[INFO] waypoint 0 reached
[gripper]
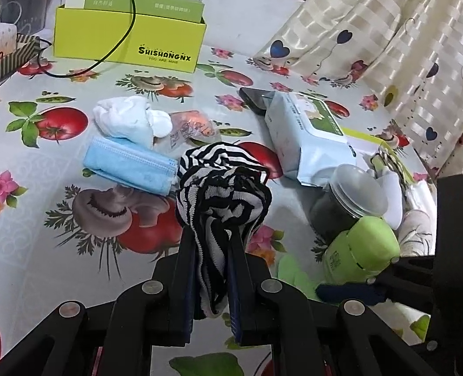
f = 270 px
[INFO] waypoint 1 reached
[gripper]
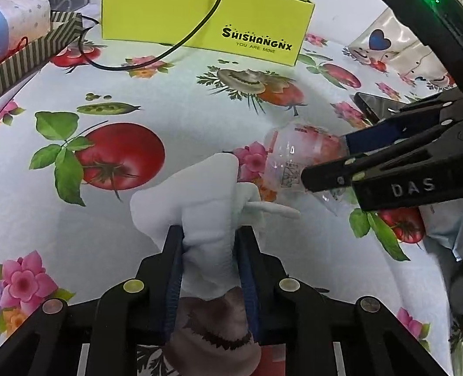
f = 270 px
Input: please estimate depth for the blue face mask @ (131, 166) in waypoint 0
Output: I'd say 22.6 centimetres.
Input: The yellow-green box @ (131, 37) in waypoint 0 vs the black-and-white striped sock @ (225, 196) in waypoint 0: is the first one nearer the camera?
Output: no
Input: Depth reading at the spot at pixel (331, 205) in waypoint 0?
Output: 24.9 centimetres.
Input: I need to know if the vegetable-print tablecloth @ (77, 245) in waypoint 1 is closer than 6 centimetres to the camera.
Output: no
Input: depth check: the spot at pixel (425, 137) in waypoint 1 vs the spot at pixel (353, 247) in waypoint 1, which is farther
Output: The more distant is the spot at pixel (353, 247) in waypoint 1.
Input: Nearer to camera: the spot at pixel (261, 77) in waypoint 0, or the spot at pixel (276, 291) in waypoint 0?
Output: It looks like the spot at pixel (276, 291) in waypoint 0 is nearer.
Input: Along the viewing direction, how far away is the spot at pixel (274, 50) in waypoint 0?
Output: The camera is 58.8 centimetres from the spot at pixel (274, 50) in waypoint 0.
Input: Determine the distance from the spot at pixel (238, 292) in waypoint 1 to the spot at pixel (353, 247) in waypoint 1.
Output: Roughly 9.2 centimetres in a straight line.
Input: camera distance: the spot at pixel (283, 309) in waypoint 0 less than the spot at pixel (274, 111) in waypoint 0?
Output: yes
